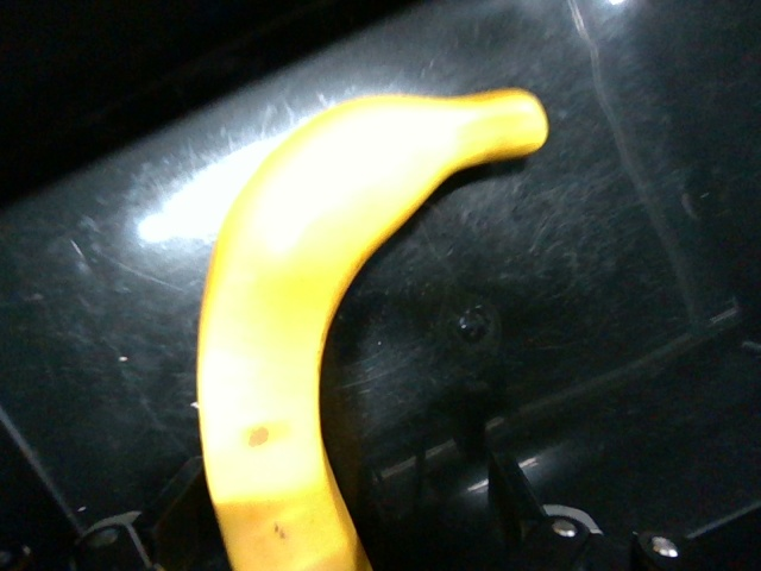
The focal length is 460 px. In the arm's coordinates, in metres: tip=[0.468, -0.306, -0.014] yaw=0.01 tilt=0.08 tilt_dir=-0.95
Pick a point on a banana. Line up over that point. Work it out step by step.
Banana: pixel (345, 181)
Going straight down, the gripper lands at: (355, 464)
Offset right in the image: about 0.001 m
Offset up in the image: about 0.096 m
Image right, in the arm's axes = (cos(yaw), sin(yaw)) = (cos(0.01), sin(0.01)) = (1.000, 0.010)
Image up, in the arm's axes = (-sin(yaw), cos(yaw)) = (-0.010, 1.000)
Move = offset right * image right + offset up * image up = 0.001 * (1.000, 0.010) + 0.096 * (-0.010, 1.000) = (0.000, 0.096) m
New position = tip + move = (0.468, -0.306) + (0.000, 0.096) = (0.468, -0.210) m
Length of the move = sqrt(0.000^2 + 0.096^2) = 0.096 m
Lined up before moving (within 0.02 m)? 0.096 >= 0.02, so no
